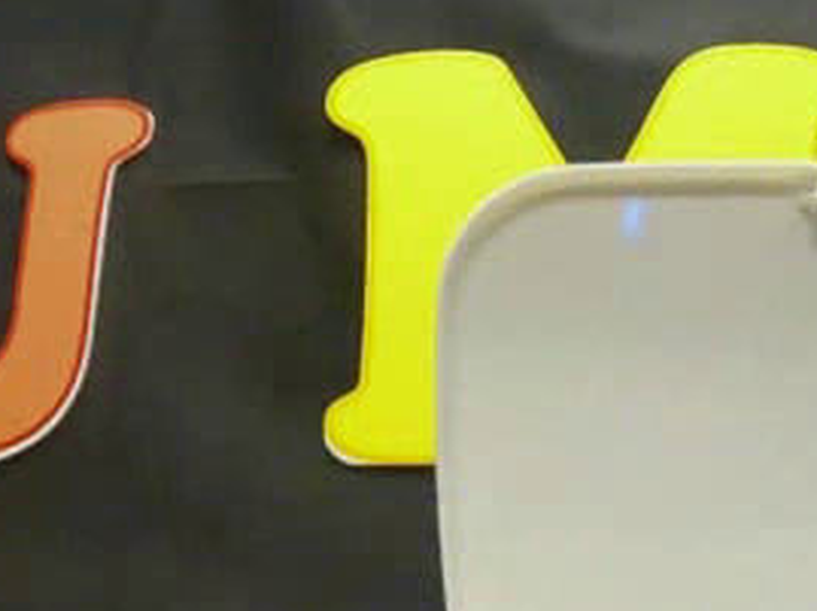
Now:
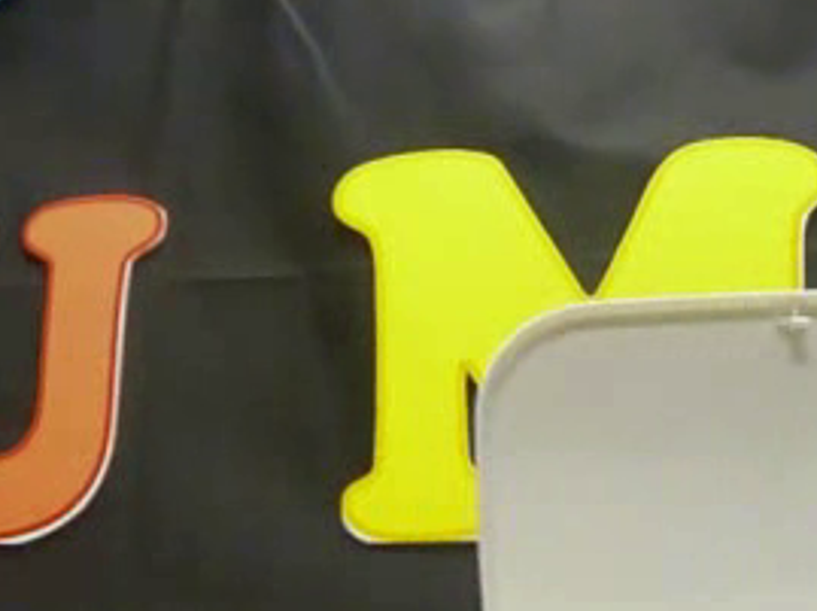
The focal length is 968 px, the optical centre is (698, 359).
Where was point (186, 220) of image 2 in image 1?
[174, 124]
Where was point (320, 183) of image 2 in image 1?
[314, 85]
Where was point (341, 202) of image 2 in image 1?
[335, 102]
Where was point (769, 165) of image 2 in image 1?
[791, 73]
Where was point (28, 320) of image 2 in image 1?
[8, 228]
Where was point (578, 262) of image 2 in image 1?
[584, 174]
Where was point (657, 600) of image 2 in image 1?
[643, 526]
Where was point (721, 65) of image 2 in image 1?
out of view
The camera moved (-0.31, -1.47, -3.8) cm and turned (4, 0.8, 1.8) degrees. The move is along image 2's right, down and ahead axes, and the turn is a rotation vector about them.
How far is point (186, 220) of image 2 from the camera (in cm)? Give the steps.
Match in image 1: (174, 124)
Lens distortion: too large to triangulate
Depth: about 59.3 cm
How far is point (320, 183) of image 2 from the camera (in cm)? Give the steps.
Match in image 1: (314, 85)
Lens distortion: too large to triangulate
Depth: about 61.2 cm
